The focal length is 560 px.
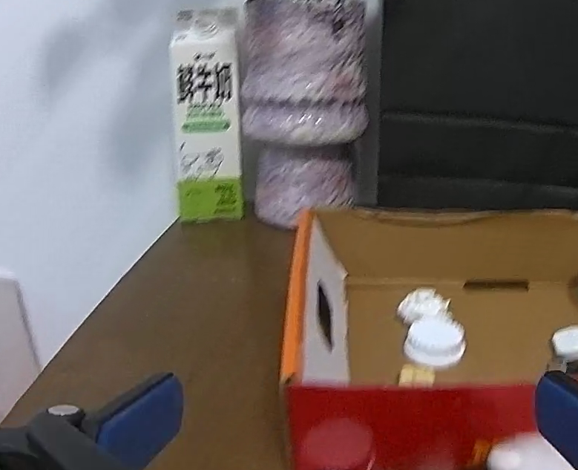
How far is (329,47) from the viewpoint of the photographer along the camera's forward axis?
517 mm

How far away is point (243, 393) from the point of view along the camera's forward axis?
344mm

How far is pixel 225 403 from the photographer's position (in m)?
0.335

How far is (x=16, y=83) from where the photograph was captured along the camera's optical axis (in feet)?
2.373

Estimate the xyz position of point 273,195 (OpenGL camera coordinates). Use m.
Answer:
(-0.017, 0.042, -0.598)

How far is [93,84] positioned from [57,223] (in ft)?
0.730

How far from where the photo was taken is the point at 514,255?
445 millimetres

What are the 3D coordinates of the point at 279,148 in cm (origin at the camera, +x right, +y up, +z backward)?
(-1.1, 9.0, -57.6)

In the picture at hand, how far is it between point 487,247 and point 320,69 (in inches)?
9.16

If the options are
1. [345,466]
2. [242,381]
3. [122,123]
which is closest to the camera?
[345,466]

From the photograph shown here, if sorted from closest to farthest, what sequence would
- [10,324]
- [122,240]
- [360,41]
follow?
[360,41], [122,240], [10,324]

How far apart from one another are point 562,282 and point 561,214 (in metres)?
0.067

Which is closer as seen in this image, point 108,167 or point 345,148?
point 345,148

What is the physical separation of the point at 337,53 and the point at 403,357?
0.307 metres

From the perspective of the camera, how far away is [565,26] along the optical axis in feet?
1.534

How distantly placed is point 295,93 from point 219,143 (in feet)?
0.377

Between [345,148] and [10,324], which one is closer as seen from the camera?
[345,148]

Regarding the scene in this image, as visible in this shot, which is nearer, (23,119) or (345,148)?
(345,148)

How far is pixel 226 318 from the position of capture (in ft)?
1.413

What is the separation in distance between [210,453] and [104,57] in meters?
0.568

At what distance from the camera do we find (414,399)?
23.1 centimetres

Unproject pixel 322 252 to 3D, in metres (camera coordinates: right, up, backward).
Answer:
(0.025, -0.013, -0.425)

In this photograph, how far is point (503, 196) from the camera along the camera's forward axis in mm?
543
